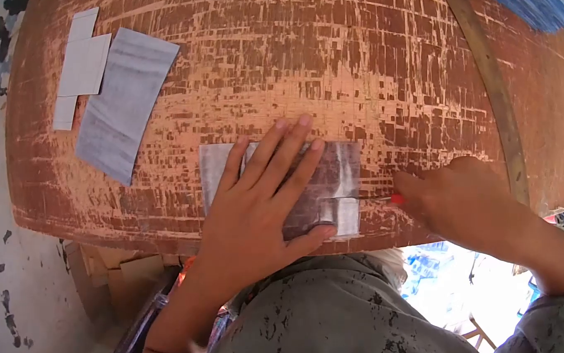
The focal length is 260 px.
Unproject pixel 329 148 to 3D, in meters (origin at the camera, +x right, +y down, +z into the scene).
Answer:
(0.049, -0.029, 0.263)

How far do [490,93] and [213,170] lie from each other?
368 millimetres

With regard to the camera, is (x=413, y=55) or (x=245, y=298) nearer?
(x=413, y=55)

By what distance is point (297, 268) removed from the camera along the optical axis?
0.389 meters

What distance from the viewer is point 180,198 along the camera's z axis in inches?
10.64

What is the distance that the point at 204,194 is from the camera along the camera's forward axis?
26.8cm

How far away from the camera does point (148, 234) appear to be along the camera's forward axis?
10.88 inches

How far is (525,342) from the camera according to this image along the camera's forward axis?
0.455 ft

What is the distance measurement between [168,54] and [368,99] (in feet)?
0.742

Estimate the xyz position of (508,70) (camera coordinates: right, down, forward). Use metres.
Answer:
(0.329, -0.160, 0.241)

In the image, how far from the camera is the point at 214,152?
10.24 inches

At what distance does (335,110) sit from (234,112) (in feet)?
0.343

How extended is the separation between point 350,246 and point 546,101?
1.394 ft

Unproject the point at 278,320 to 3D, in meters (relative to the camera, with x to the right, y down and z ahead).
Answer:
(-0.011, 0.180, 0.285)

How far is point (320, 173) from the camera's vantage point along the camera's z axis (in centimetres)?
26.7

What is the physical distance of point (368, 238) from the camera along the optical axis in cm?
27.9

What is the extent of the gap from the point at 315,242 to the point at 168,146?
0.189 meters

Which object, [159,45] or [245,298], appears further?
[245,298]

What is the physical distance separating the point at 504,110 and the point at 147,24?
48.6cm

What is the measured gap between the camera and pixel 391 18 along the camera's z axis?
9.29 inches
